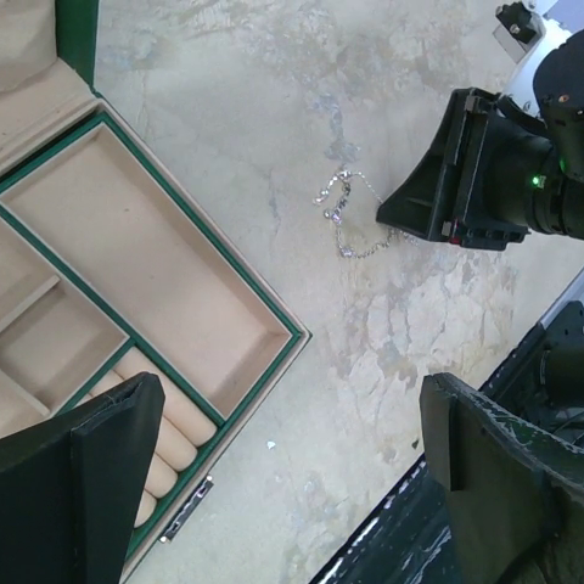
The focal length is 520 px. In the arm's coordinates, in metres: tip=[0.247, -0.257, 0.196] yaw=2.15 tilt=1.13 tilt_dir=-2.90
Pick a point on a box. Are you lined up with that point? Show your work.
Box: pixel (22, 268)
Going straight down, the gripper lands at: (124, 390)
Gap right in the picture ≈ -0.060 m
Gap up in the picture ≈ 0.054 m
Picture right, in the arm's axes = (cos(yaw), sin(yaw)) = (cos(2.15), sin(2.15)) = (-0.547, 0.837)
Picture up, in the arm's axes = (-sin(yaw), cos(yaw)) = (-0.837, -0.547)
Move = gap right × picture right + gap up × picture up = -0.060 × (-0.547, 0.837) + 0.054 × (-0.837, -0.547) = (-0.012, -0.080) m
New position = tip + move = (0.247, -0.257) + (-0.012, -0.080) = (0.235, -0.337) m
Length of the move = √((-0.012)² + (-0.080)²) = 0.081 m
Lined up (within 0.02 m)? 0.081 ≥ 0.02, so no
